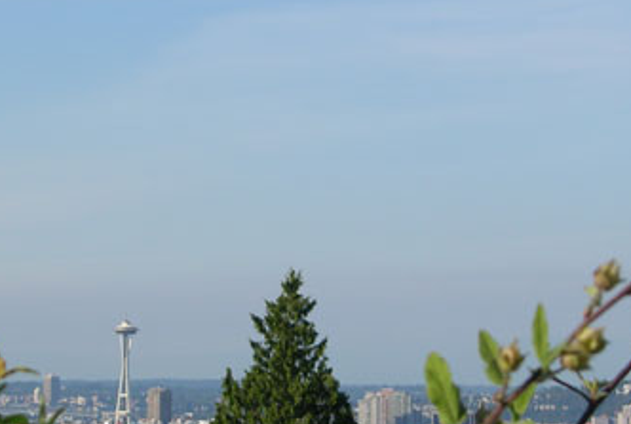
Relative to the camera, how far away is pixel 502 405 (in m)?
1.50

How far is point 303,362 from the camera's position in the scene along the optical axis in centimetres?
3393

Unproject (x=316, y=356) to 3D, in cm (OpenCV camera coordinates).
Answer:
(2, 341, 3422)

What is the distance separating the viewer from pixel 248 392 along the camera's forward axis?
33383mm

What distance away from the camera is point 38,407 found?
1535 millimetres

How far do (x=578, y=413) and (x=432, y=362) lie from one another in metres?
0.23

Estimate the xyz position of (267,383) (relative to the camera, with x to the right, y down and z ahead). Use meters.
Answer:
(-1.12, 3.95, 33.45)

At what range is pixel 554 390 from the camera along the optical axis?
1.87 metres

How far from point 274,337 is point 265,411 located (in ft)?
6.62

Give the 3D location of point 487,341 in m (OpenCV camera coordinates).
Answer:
(0.18, 0.13, 1.51)

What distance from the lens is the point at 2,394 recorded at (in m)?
1.54

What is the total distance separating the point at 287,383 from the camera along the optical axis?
33455 millimetres

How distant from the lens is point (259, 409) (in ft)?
109

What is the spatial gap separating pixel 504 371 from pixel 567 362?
64 mm

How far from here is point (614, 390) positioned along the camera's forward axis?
1.68 metres
